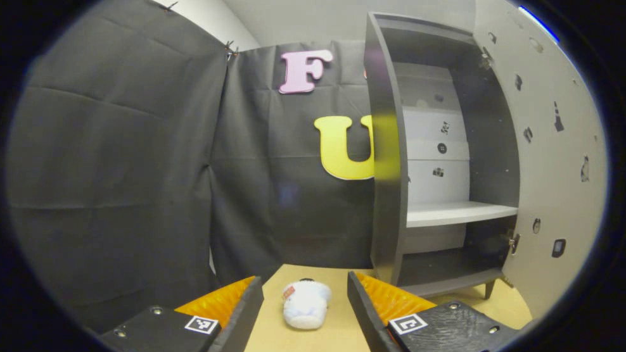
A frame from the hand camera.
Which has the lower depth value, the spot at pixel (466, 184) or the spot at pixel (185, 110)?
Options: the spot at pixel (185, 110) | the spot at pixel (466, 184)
the spot at pixel (466, 184)
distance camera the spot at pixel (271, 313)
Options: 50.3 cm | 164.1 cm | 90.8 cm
50.3 cm
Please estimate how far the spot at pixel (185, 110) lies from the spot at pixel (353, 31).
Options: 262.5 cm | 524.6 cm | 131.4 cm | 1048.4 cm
262.5 cm
